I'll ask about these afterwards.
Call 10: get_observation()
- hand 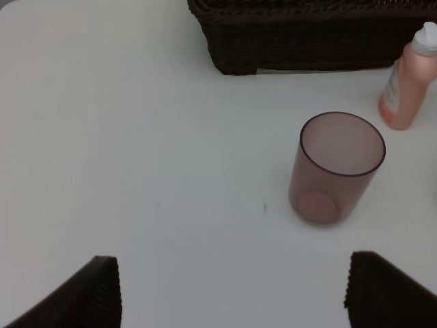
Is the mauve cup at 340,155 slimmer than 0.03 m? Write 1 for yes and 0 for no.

0

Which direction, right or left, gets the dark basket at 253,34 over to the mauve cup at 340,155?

right

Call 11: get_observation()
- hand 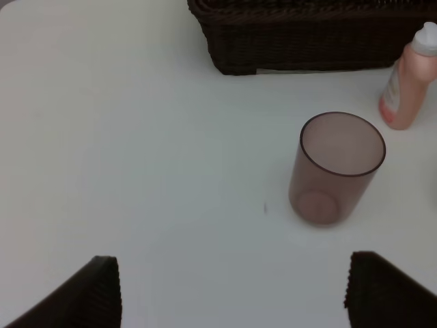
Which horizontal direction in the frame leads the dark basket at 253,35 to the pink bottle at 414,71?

right

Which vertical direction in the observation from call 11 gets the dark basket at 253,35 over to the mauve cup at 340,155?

down

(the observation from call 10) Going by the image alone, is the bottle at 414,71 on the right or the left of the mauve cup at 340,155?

right

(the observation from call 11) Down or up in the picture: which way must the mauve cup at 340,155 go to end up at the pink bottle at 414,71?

up

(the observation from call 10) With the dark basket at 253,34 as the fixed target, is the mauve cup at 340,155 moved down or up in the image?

up

